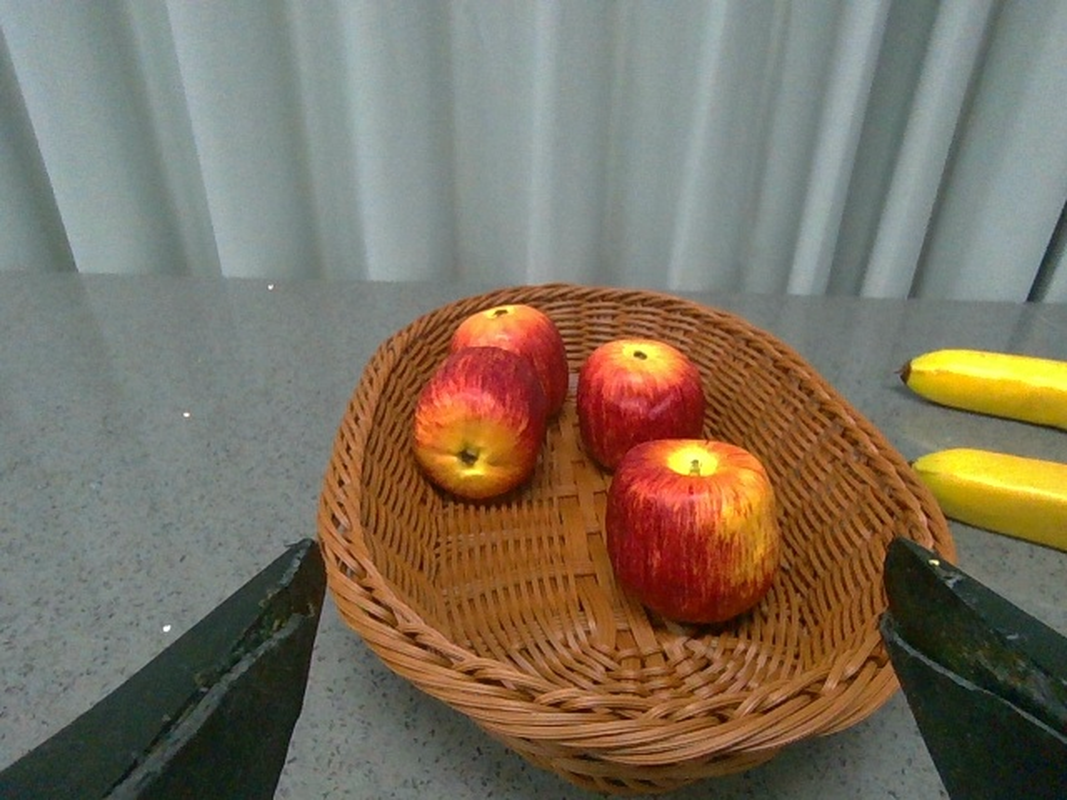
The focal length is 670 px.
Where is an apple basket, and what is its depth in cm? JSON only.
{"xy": [490, 600], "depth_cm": 27.8}
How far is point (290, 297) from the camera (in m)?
0.630
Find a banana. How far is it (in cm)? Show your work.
Location: (1012, 495)
Endpoints: (985, 528), (998, 453)
Apparent span = √((998 - 985)² + (528 - 453)²) = 76 px
Physical span ≈ 4.0 cm
Depth = focal length × physical span / apparent span = 670 × 4.0 / 76 = 35.3 cm
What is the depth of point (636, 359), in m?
0.346
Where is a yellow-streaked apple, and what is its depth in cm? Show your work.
Location: (479, 407)
Endpoints: (480, 347), (480, 499)
Apparent span = 499 - 347 = 152 px
Physical span ≈ 7.5 cm
Depth = focal length × physical span / apparent span = 670 × 7.5 / 152 = 33.1 cm
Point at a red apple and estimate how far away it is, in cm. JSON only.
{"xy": [691, 524], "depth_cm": 23.6}
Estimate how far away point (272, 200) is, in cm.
65.8
